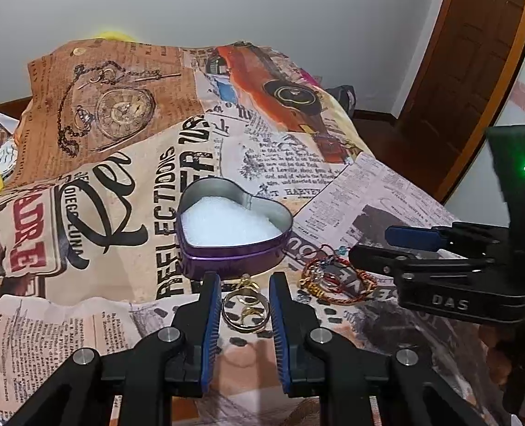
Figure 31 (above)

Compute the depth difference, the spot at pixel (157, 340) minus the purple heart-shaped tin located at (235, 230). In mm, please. -164
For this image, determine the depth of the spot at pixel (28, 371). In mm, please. 118
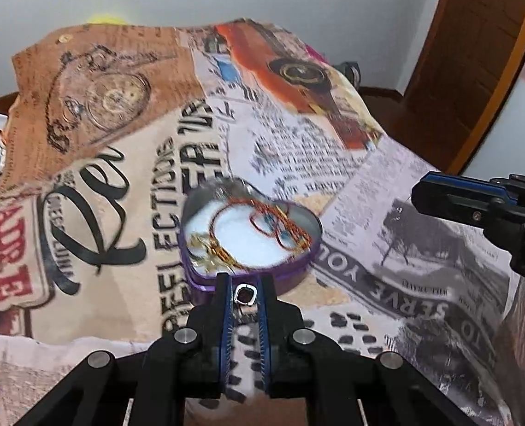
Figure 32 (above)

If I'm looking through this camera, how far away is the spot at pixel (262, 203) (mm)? 220
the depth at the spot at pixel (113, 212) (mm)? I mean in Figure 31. 272
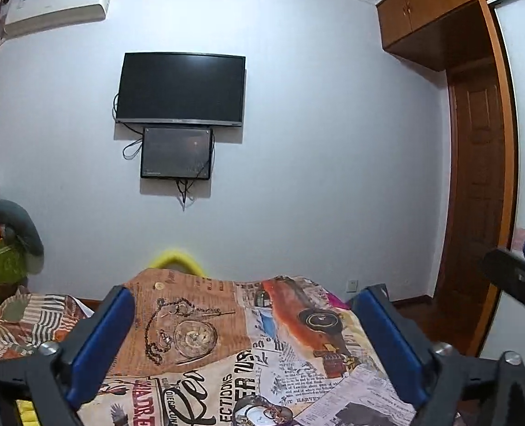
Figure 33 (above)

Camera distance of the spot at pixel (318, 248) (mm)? 1853
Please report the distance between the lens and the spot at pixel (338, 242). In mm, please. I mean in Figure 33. 1883
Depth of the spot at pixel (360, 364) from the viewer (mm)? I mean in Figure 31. 67
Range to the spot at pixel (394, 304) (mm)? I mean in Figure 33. 2098
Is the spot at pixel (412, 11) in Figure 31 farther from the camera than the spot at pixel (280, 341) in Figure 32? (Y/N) Y
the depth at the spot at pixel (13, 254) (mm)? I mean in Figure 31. 188
